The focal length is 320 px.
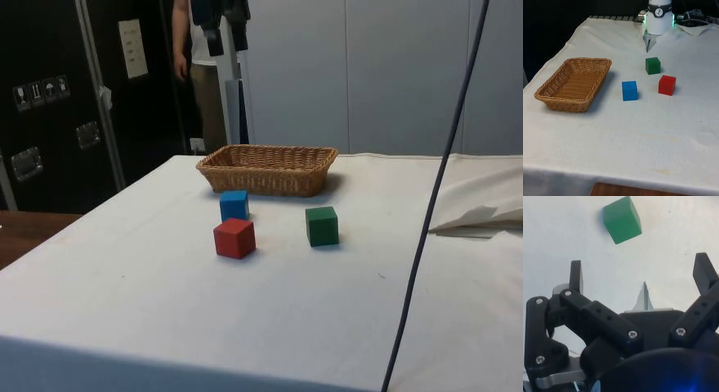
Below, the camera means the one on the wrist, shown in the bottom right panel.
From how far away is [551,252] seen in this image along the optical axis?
62.8cm

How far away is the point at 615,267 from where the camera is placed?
661 mm

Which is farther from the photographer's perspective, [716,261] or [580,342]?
[580,342]

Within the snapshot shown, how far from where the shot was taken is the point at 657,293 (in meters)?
0.713

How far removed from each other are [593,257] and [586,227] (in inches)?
2.71

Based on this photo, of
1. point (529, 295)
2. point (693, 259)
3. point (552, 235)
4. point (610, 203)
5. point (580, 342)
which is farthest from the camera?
point (580, 342)

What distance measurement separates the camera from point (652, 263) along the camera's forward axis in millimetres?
656

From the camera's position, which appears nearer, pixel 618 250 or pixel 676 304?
pixel 618 250

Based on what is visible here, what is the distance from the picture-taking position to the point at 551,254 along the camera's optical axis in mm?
632

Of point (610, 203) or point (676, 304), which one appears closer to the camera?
point (610, 203)

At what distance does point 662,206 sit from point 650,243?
0.076 m

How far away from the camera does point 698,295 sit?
2.364ft

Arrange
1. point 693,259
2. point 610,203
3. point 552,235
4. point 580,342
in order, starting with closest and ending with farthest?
point 610,203 → point 552,235 → point 693,259 → point 580,342

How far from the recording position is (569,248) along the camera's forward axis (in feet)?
2.047

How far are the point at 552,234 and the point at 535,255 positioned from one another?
0.063 meters

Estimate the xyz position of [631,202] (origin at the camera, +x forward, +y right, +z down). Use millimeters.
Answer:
(547, 17, -153)

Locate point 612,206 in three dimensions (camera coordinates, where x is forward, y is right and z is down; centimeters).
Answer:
(55.3, -1.4, -14.7)

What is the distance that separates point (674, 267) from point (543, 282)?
0.275 metres

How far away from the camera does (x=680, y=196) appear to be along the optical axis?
1.838 ft

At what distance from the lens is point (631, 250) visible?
631mm

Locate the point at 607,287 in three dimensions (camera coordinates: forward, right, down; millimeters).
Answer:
(696, -28, -14)

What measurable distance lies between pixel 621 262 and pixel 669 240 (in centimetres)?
10.1

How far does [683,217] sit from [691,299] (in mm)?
210
